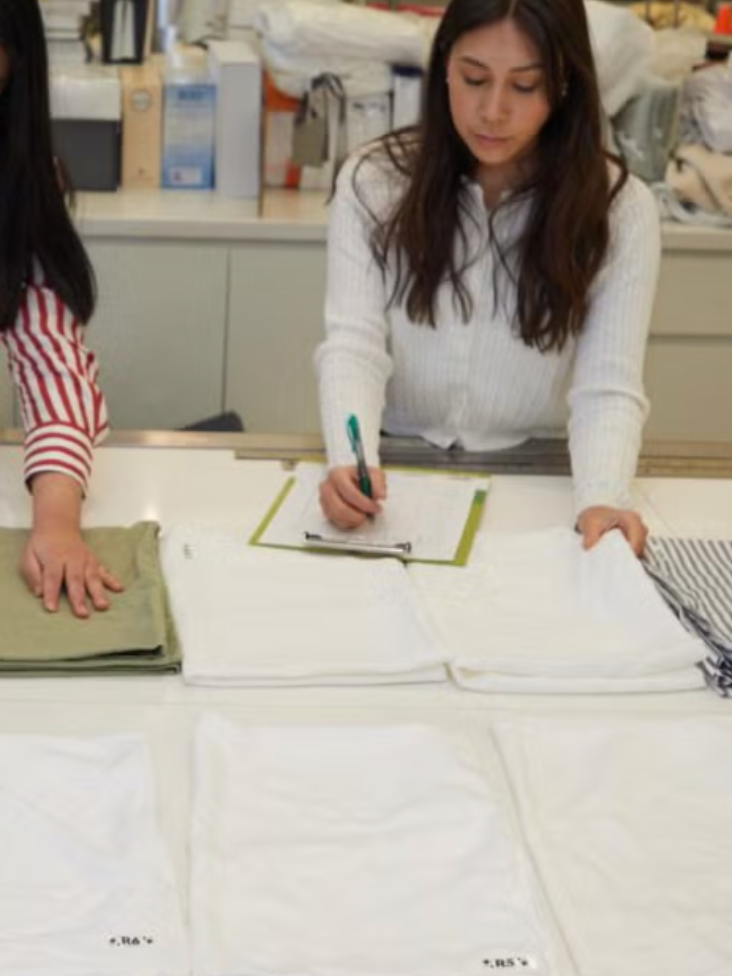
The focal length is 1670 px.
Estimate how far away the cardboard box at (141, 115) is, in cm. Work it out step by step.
Opposite edges: (149, 58), (148, 189)
Physical size ≈ 25.3 cm
Size in pixels = √((149 − 148)² + (189 − 58)²) = 131 px
Distance from the camera = focal length × physical size ÷ size in pixels = 1670 × 25.3 ÷ 131 = 322.5 cm
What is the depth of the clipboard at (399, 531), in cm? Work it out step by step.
Opposite edges: (270, 503), (480, 525)
Physical size ≈ 20.9 cm
Size in pixels = √((480 − 270)² + (525 − 503)²) = 211 px
Distance from the camera = focal length × physical size ÷ size in pixels = 1670 × 20.9 ÷ 211 = 165.4 cm
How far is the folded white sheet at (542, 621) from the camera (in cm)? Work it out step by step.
Opposite edges: (440, 636), (699, 637)
Physical size ≈ 22.5 cm
Size in pixels = √((699 − 440)² + (637 − 636)²) = 259 px
Distance from the camera = focal length × physical size ÷ size in pixels = 1670 × 22.5 ÷ 259 = 145.1 cm
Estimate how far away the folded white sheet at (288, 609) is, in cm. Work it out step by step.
Opposite edges: (171, 609), (424, 611)
Physical size ≈ 21.9 cm
Size in pixels = √((424 − 171)² + (611 − 609)²) = 253 px
Distance from the camera = focal length × physical size ÷ size in pixels = 1670 × 21.9 ÷ 253 = 144.6 cm
